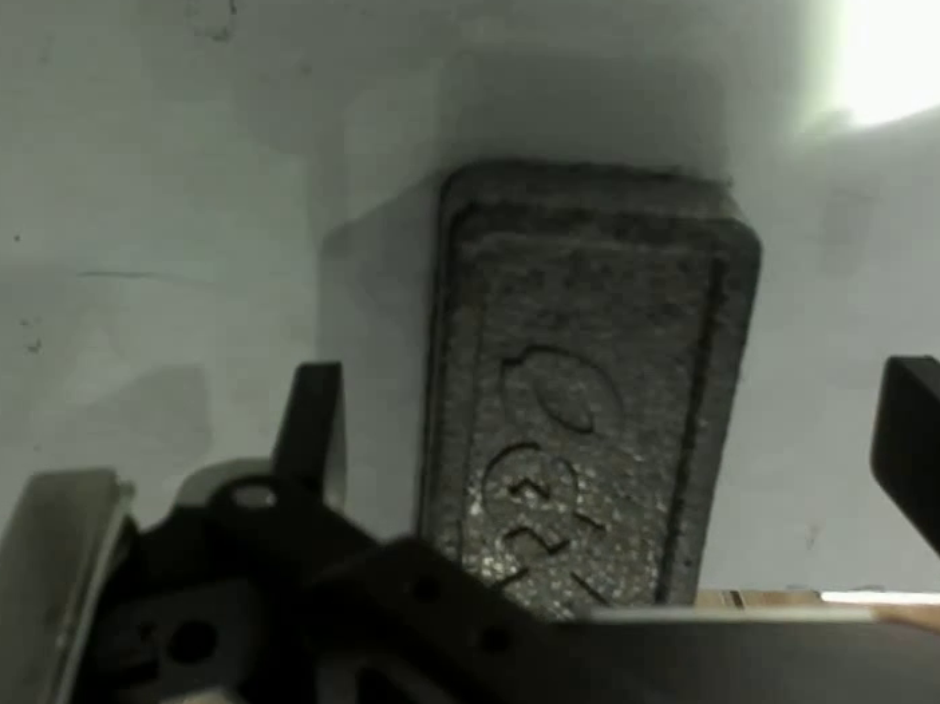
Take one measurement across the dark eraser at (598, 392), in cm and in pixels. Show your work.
Physical span ≈ 4.8 cm
Edge pixels: (425, 377), (731, 404)
Apparent span = √((731 - 425)² + (404 - 377)²) = 307 px
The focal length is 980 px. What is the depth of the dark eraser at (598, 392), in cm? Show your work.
Depth = focal length · physical span / apparent span = 980 · 4.8 / 307 = 15.3 cm
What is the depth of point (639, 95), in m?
0.171
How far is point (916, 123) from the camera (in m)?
0.168
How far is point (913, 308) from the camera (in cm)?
17.8
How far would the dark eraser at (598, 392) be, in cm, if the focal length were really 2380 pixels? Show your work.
Depth = focal length · physical span / apparent span = 2380 · 4.8 / 307 = 37.2 cm
